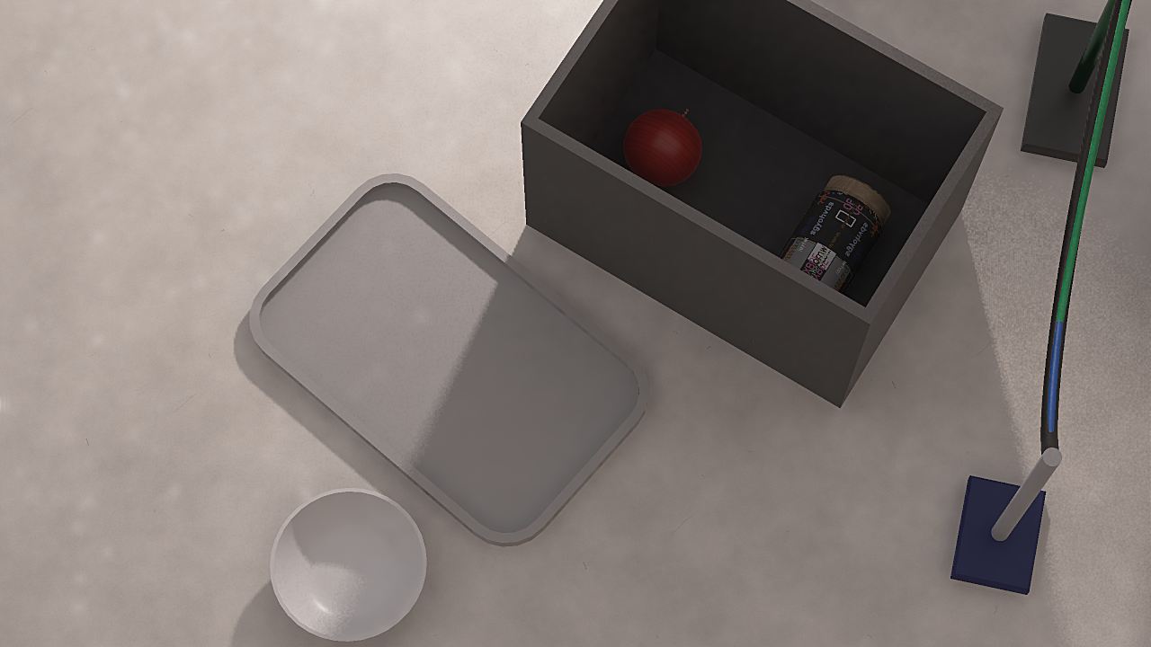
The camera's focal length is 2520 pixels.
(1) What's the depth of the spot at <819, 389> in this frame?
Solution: Roughly 2.03 meters
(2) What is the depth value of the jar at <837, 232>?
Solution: Roughly 2.02 meters
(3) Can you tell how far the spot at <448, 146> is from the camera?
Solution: Roughly 2.11 meters
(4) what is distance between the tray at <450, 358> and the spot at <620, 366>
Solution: Roughly 0.14 meters
